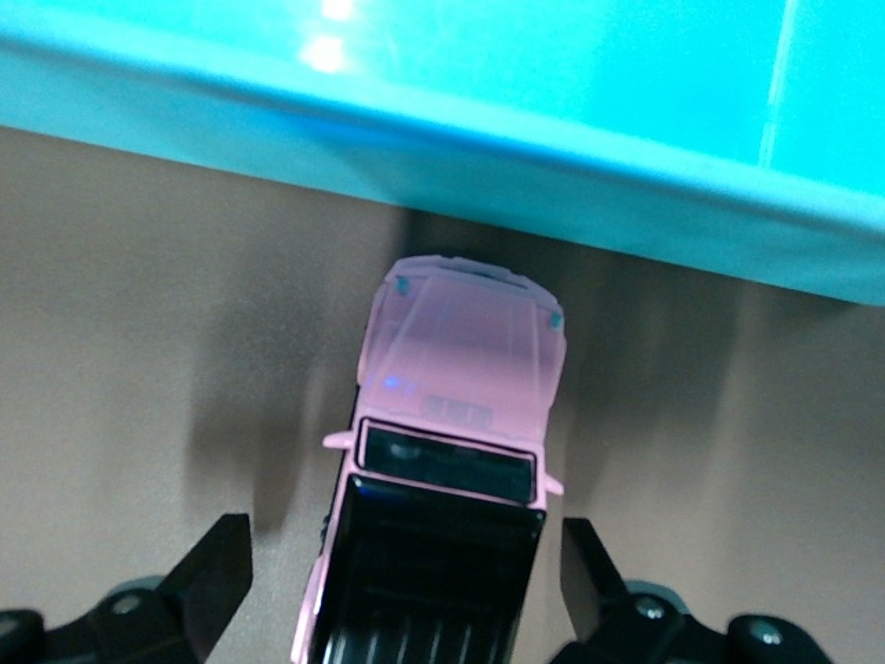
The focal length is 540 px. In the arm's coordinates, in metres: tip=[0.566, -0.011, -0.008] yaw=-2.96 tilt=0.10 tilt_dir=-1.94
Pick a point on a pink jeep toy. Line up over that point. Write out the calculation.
Pink jeep toy: at (419, 574)
Going straight down, the gripper lands at: (410, 528)
Offset right in the picture ≈ 0.002 m
Offset up in the picture ≈ 0.010 m, ignoring height (the point only appears below the landing spot because of the viewpoint)
Picture right, in the arm's axes = (cos(yaw), sin(yaw)) = (cos(-2.96), sin(-2.96)) = (-0.984, -0.181)
Picture up, in the arm's axes = (-sin(yaw), cos(yaw)) = (0.181, -0.984)
Move = offset right · picture right + offset up · picture up = 0.002 · (-0.984, -0.181) + 0.010 · (0.181, -0.984) = (0.000, -0.010) m
New position = tip + move = (0.566, -0.011) + (0.000, -0.010) = (0.566, -0.021) m
Distance to move = √(0.000² + (-0.010)²) = 0.010 m
Lined up to begin with (within 0.02 m)? 0.010 < 0.02, so yes
